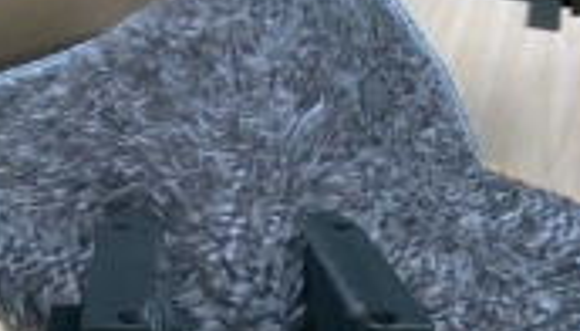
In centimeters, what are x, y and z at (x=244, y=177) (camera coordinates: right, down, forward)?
(-0.8, 0.2, 12.5)

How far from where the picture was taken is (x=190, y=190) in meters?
0.12

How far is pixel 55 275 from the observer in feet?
0.33

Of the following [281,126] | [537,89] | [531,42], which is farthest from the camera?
[531,42]

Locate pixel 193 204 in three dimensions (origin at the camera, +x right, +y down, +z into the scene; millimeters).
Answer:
(-16, 6, 116)

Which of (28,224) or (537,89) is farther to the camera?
(537,89)

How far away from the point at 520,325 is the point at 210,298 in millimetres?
40

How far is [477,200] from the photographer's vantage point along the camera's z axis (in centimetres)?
13.2

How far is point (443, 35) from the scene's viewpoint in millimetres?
534

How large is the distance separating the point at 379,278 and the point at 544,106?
417 millimetres

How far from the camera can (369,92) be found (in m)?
0.17

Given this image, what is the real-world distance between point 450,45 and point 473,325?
444 millimetres

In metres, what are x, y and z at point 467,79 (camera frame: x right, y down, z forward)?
(0.108, -0.053, 0.492)

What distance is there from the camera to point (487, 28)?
0.55 metres

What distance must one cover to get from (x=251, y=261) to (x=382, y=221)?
27 mm

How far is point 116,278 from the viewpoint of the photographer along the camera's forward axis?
0.08m

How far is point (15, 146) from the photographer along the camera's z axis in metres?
0.13

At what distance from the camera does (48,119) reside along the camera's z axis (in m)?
0.14

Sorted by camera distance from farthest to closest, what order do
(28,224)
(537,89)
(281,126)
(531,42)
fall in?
1. (531,42)
2. (537,89)
3. (281,126)
4. (28,224)

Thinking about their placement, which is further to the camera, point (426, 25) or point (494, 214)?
point (426, 25)

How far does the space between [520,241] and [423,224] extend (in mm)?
14

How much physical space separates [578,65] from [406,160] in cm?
40.8

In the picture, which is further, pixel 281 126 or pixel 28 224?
pixel 281 126
